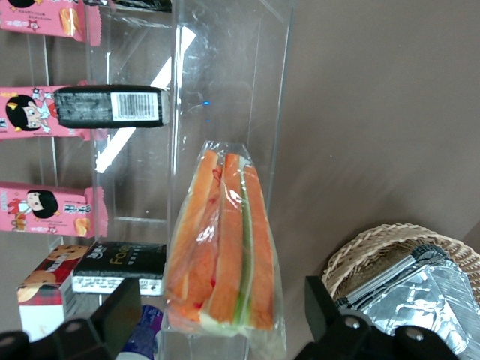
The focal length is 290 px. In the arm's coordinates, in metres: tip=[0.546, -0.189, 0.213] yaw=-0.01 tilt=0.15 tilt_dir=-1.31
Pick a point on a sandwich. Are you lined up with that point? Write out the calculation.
Sandwich: at (226, 248)
Going straight down, the gripper lands at: (225, 279)
Gap right in the picture ~ 0.002 m
Gap up in the picture ~ 0.023 m
Picture right, in the arm's axes = (cos(yaw), sin(yaw)) = (cos(-0.01), sin(-0.01)) = (1.000, -0.010)
Picture up, in the arm's axes = (-sin(yaw), cos(yaw)) = (0.010, 1.000)
Move = gap right * picture right + gap up * picture up = 0.002 * (1.000, -0.010) + 0.023 * (0.010, 1.000) = (0.002, 0.023) m
New position = tip + move = (0.546, -0.189) + (0.002, 0.023) = (0.548, -0.166) m
Length of the move = sqrt(0.002**2 + 0.023**2) = 0.023 m
Lined up (within 0.02 m)? 0.023 >= 0.02, so no
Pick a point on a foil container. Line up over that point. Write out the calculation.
Foil container: at (412, 288)
Going straight down, the gripper lands at: (225, 279)
Gap right in the picture ~ 0.224 m
Gap up in the picture ~ -0.139 m
Picture right, in the arm's axes = (cos(yaw), sin(yaw)) = (cos(-0.01), sin(-0.01)) = (1.000, -0.010)
Picture up, in the arm's axes = (-sin(yaw), cos(yaw)) = (0.010, 1.000)
Move = gap right * picture right + gap up * picture up = 0.224 * (1.000, -0.010) + (-0.139) * (0.010, 1.000) = (0.223, -0.141) m
New position = tip + move = (0.546, -0.189) + (0.223, -0.141) = (0.769, -0.330) m
Length of the move = sqrt(0.223**2 + (-0.141)**2) = 0.264 m
Lined up before the move (within 0.02 m)? 0.264 >= 0.02, so no
